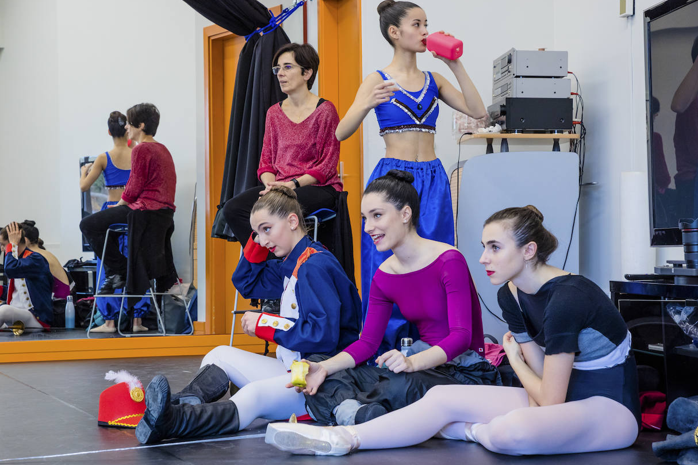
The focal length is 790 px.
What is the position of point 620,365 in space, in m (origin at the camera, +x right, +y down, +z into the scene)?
(0.71, 0.35, 2.06)

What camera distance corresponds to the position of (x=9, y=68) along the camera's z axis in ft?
14.5

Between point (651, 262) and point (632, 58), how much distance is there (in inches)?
44.1

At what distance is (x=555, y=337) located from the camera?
6.52 ft

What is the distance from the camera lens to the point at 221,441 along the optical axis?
227cm

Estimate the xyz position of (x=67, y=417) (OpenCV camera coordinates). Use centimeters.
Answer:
(-99, 65, 276)

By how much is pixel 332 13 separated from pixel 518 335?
11.0 feet

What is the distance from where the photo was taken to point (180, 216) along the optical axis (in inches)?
191

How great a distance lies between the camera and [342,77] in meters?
4.97

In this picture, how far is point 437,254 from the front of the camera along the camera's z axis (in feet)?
8.19

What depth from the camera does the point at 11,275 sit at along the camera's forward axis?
176 inches

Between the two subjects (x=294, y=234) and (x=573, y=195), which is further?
(x=573, y=195)

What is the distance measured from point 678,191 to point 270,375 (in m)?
1.59

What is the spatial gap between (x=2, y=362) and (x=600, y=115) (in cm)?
363

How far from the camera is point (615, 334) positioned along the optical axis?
80.8 inches

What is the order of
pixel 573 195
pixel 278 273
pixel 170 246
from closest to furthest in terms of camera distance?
pixel 278 273 → pixel 573 195 → pixel 170 246

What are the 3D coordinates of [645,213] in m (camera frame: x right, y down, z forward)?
(1.18, -0.08, 3.13)

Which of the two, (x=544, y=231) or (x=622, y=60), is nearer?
(x=544, y=231)

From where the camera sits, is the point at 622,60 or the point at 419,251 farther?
the point at 622,60

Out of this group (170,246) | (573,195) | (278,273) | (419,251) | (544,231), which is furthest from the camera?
(170,246)

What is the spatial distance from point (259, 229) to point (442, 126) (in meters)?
2.01

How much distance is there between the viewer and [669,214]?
2.89m

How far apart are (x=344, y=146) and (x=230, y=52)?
102cm
